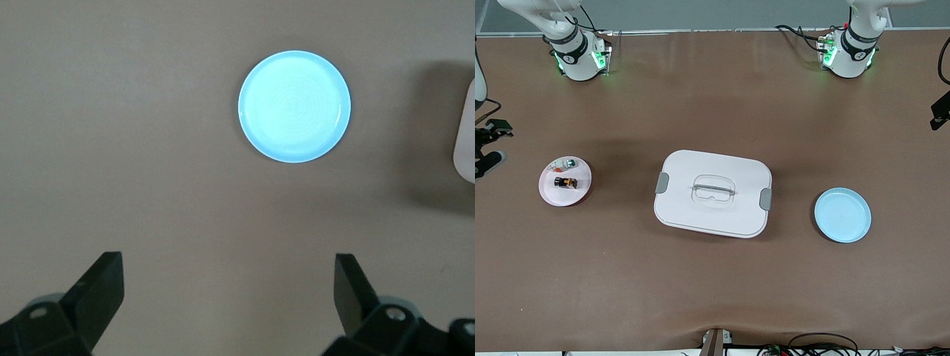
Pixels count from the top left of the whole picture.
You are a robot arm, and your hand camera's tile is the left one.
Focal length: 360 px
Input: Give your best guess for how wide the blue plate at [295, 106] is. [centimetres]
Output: Around 19 centimetres.
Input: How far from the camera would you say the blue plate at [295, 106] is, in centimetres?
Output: Around 61 centimetres.
